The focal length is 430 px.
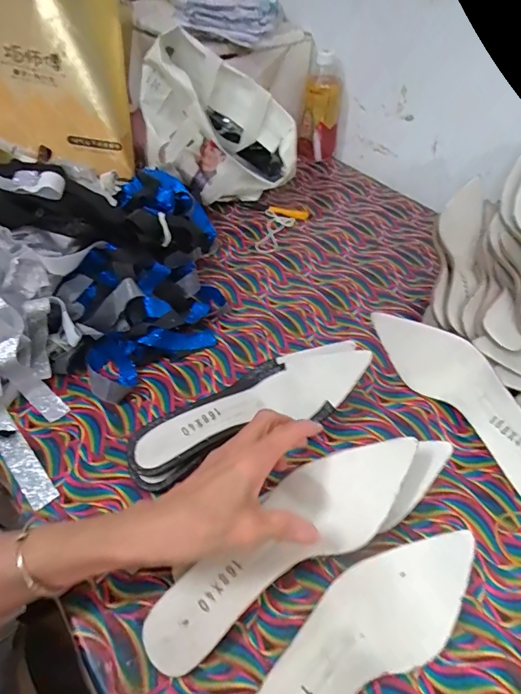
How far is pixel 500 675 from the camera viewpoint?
12.53 inches

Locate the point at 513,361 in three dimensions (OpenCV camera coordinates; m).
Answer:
(0.282, 0.016, 0.476)

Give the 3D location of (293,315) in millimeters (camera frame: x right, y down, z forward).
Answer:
(45, -43, 582)

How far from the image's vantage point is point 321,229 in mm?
733

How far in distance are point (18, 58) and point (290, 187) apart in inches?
20.73

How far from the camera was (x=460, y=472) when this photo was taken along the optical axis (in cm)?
43.0

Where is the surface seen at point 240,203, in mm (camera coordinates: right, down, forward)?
(-36, -264, 783)

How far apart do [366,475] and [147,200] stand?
47.6cm

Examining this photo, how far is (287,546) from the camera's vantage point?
13.89 inches

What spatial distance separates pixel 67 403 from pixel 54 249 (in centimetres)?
18.3

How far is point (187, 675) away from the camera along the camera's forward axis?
1.035 ft

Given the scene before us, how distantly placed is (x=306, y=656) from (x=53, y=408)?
0.342 metres

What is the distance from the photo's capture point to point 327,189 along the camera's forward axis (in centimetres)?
84.0

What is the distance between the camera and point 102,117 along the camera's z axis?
0.828 m

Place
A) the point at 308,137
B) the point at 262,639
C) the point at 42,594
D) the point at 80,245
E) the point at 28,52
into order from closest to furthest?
the point at 42,594 → the point at 262,639 → the point at 80,245 → the point at 28,52 → the point at 308,137

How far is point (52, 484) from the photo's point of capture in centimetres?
41.0

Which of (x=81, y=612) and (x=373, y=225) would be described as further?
(x=373, y=225)

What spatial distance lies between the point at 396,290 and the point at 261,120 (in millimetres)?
375

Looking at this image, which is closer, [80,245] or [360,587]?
[360,587]

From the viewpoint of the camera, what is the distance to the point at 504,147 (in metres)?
0.679

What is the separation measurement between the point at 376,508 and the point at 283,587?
10.2 cm

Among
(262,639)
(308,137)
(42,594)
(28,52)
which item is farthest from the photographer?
(308,137)
